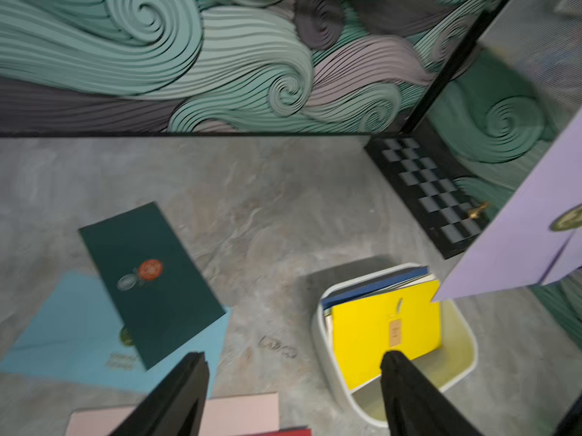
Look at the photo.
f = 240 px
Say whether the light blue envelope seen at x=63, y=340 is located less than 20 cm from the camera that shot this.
No.

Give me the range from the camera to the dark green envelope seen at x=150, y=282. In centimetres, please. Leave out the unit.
34.6

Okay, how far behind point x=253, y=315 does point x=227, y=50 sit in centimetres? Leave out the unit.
12.4

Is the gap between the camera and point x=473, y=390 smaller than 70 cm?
Yes.

